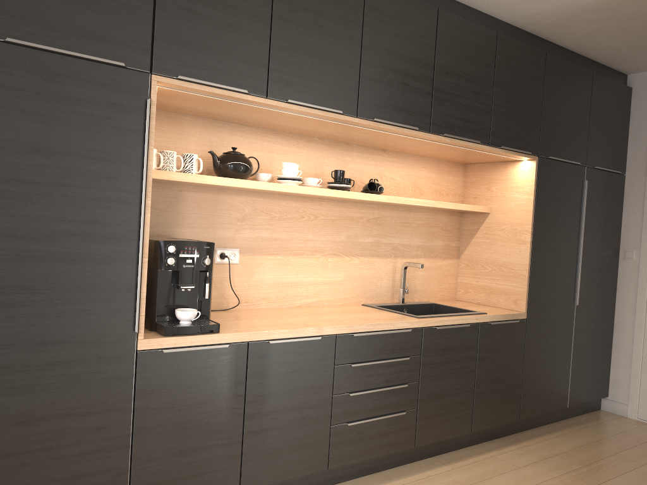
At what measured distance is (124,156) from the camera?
2.15 metres

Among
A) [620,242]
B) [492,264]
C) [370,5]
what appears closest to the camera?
[370,5]

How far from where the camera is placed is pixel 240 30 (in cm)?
240

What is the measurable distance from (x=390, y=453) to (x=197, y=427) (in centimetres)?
126

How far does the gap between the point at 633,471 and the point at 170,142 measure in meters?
3.27

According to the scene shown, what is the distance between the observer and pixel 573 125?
13.0ft

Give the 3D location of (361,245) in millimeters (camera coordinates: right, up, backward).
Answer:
(245, -18, -3646)

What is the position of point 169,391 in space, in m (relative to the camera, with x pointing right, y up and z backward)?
(-0.63, -0.61, -2.31)

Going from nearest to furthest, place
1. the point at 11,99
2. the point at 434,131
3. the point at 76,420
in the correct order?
the point at 11,99, the point at 76,420, the point at 434,131

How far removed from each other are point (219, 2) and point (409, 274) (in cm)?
226

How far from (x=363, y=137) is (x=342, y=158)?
11.5 inches

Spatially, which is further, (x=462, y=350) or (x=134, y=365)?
(x=462, y=350)

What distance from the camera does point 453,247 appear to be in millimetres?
4185

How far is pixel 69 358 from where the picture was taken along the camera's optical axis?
6.80ft

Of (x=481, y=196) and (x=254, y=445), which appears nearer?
(x=254, y=445)

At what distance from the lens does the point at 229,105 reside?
2.60m

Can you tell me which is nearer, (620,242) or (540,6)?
(540,6)

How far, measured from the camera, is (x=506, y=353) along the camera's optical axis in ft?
12.0

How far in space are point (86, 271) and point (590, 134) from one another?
3597 millimetres

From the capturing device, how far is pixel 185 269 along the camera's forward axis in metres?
2.43

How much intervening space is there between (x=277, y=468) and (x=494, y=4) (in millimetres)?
2814

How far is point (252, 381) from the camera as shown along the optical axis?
8.34 ft

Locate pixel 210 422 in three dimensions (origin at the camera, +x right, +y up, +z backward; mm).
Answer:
(-492, -782, -2428)
